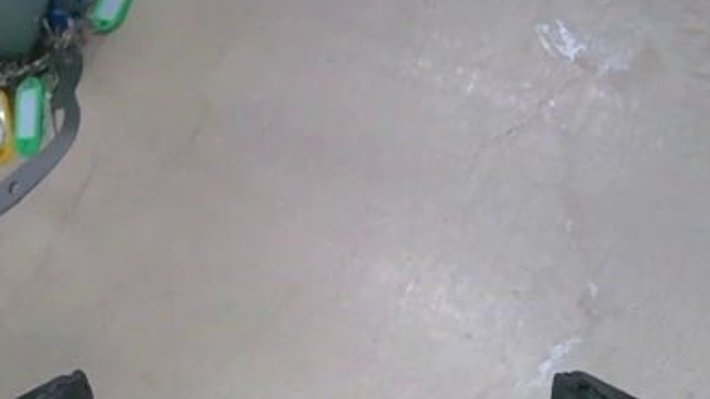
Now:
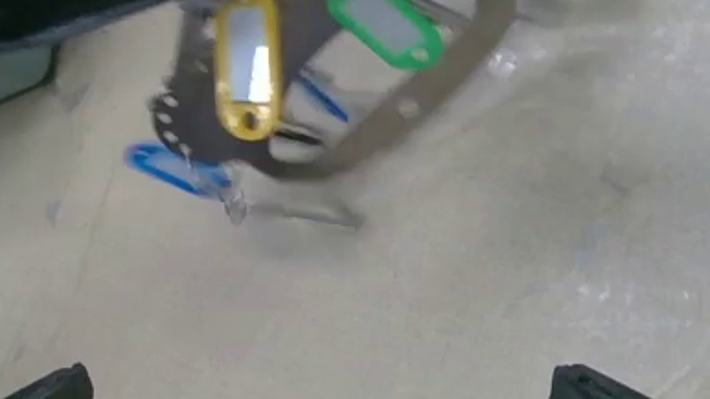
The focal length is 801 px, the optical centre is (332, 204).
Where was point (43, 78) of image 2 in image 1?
[32, 48]
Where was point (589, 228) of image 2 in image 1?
[560, 344]
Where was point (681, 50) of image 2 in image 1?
[667, 211]
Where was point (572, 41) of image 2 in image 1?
[574, 174]
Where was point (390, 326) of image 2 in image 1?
[362, 386]
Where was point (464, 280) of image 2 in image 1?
[439, 361]
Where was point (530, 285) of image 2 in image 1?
[499, 381]
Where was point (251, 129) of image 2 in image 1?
moved
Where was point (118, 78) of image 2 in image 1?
[113, 73]
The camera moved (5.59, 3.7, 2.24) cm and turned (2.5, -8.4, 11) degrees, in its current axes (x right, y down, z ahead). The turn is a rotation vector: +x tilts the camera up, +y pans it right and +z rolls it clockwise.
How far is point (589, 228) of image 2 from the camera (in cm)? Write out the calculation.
In image 1: (560, 344)
Lens distortion: small
Corrected for the turn = (560, 344) rotated by (-2.5, 8.4, -11) degrees = (723, 328)
Disparity in x = 723 - 589 = 134 px
Pixels from centre = 723 - 332 = 391 px
Depth = (focal length * move right - pixels from centre * move ahead) / disparity = (801 * 5.59 - 391 * 2.24) / 134 = (4477.59 - 875.84) / 134 = 3601.75 / 134 = 26.9 cm
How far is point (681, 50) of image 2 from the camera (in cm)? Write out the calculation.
In image 1: (667, 211)
Lens distortion: small
Corrected for the turn = (667, 211) rotated by (-2.5, 8.4, -11) degrees = (812, 167)
Disparity in x = 812 - 681 = 131 px
Pixels from centre = 812 - 332 = 480 px
Depth = (focal length * move right - pixels from centre * move ahead) / disparity = (801 * 5.59 - 480 * 2.24) / 131 = (4477.59 - 1075.2) / 131 = 3402.39 / 131 = 26.0 cm
